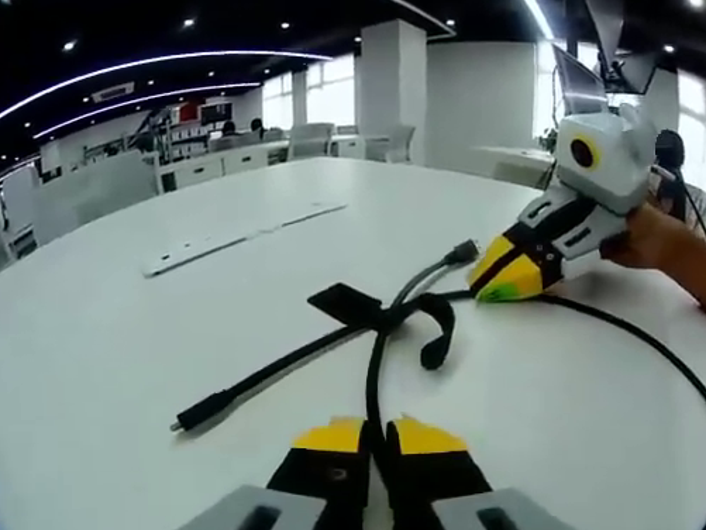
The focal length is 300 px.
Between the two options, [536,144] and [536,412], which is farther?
[536,144]

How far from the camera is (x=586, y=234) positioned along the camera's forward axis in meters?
0.17

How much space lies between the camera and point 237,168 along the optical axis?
87.29 inches

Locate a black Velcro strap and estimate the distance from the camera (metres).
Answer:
(354,303), 0.212 metres

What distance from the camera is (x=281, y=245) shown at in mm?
322

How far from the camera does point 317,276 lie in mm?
253

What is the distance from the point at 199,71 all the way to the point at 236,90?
71.75 inches

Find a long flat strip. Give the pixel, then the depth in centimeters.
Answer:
(236,237), 35.0 centimeters

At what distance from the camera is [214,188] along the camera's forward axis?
0.71m

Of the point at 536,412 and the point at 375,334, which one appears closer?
the point at 536,412

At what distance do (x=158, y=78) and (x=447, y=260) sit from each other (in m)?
7.38

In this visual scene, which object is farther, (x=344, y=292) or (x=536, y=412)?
(x=344, y=292)

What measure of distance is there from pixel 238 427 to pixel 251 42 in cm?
637.6

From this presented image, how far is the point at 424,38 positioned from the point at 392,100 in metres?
1.44

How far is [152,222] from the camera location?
481 mm

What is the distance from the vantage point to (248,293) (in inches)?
9.19

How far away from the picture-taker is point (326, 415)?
0.425 ft

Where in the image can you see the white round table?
(82, 354)

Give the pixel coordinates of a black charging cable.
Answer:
(379, 354)

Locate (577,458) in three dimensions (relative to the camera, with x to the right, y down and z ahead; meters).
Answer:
(0.101, 0.089, 0.085)

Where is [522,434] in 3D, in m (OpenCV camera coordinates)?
(0.078, 0.079, 0.106)
